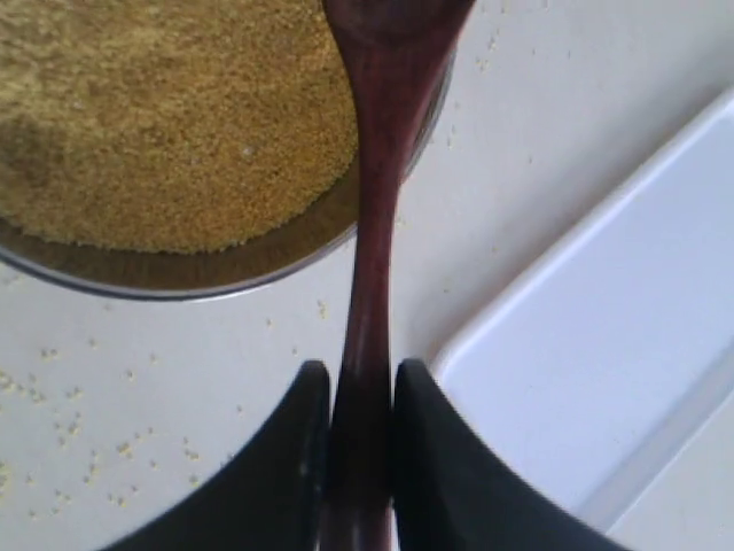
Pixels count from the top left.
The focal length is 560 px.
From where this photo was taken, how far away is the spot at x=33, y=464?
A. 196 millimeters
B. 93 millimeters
A
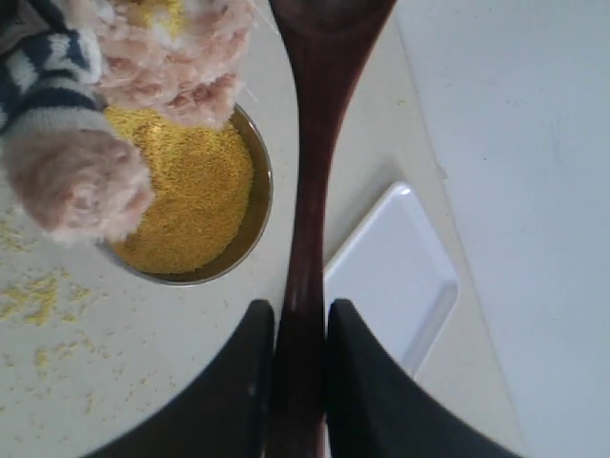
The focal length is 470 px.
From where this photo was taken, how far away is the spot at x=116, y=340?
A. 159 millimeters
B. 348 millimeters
B
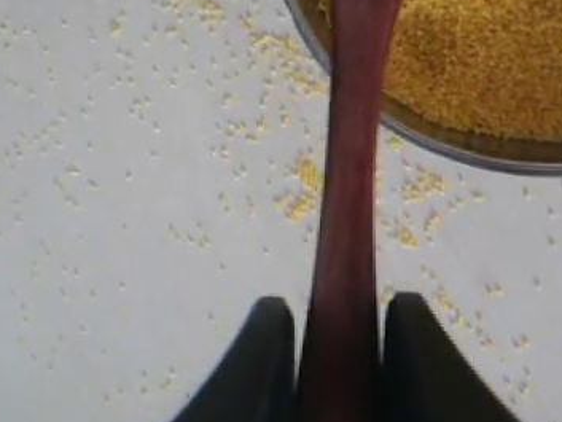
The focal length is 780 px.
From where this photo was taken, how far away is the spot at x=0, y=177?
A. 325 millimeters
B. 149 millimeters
A
